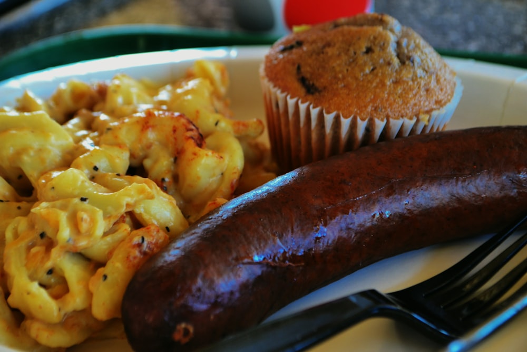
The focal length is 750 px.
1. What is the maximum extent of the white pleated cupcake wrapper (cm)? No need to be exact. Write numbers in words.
six centimetres
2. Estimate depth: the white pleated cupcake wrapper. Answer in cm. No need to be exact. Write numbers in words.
twenty-six centimetres
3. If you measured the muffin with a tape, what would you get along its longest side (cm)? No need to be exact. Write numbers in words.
seven centimetres
